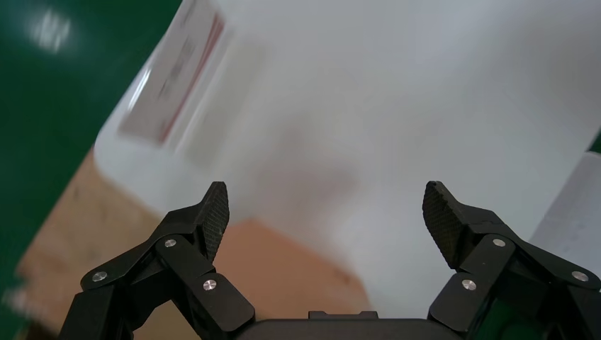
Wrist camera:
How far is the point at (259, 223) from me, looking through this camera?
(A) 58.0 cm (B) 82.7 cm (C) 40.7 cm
C
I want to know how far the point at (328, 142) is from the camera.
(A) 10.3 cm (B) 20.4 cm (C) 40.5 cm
C
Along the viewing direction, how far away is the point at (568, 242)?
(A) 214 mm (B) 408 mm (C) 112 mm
B
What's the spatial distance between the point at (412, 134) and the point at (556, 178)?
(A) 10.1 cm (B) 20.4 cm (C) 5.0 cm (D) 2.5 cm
B
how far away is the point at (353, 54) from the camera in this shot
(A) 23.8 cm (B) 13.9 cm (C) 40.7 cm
C
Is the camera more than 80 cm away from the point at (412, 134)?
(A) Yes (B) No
B
